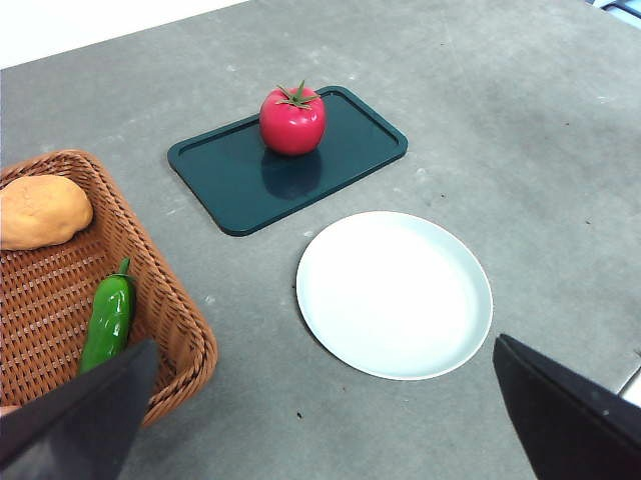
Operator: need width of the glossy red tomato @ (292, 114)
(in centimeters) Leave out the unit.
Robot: 7.7
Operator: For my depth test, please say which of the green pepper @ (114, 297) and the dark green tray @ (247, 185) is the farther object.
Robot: dark green tray
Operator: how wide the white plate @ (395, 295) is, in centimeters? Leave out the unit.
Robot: 18.7
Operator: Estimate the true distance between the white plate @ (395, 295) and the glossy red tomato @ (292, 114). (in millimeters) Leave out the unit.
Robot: 232
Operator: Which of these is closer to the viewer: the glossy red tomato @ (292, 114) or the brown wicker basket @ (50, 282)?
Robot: brown wicker basket
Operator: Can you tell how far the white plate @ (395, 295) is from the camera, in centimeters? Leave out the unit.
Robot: 44.6
